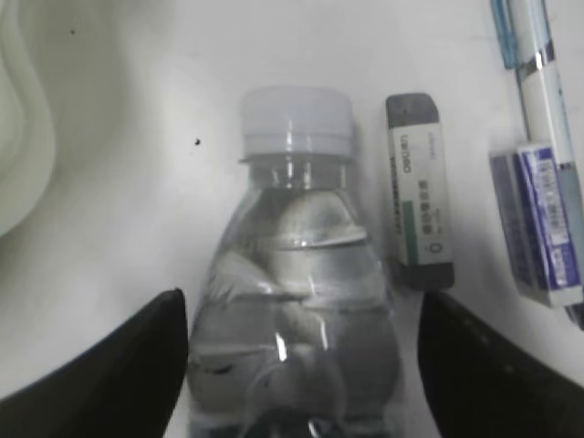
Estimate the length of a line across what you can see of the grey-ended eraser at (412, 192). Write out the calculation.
Real size ≈ 1.9 cm
Opposite edges: (389, 194), (447, 190)
Apparent size = √((447 - 389)² + (194 - 190)²) = 58 px
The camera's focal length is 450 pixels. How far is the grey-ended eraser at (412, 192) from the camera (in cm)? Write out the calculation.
Distance from the camera = focal length × real size / apparent size = 450 × 1.9 / 58 = 14.7 cm
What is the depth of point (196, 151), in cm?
15.9
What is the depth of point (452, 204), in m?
0.158
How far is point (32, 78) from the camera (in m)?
0.153
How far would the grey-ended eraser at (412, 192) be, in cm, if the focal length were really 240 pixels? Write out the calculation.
Distance from the camera = focal length × real size / apparent size = 240 × 1.9 / 58 = 7.9 cm
